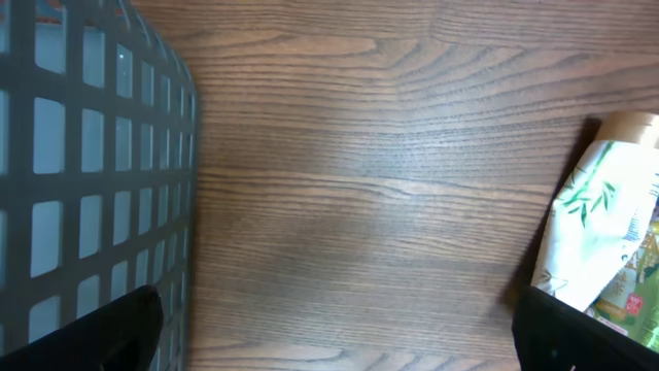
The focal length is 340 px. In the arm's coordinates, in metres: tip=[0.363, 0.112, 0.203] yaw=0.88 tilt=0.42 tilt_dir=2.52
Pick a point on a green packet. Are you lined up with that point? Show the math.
Green packet: at (625, 305)
Spot straight below the gripper: (337, 215)
Error right in the picture: about 0.235 m
Error up in the picture: about -0.065 m
Picture right, in the arm's axes = (cos(yaw), sin(yaw)) = (cos(0.88), sin(0.88)) = (0.637, 0.771)
Picture up, in the arm's axes = (-sin(yaw), cos(yaw)) = (-0.771, 0.637)
Move = error right * picture right + error up * picture up = 0.235 * (0.637, 0.771) + (-0.065) * (-0.771, 0.637) = (0.200, 0.140) m
Goal = tip + move = (0.363, 0.112) + (0.200, 0.140) = (0.563, 0.252) m
Length of the move = sqrt(0.200^2 + 0.140^2) = 0.244 m
Lined up (within 0.02 m)? 0.244 >= 0.02, so no
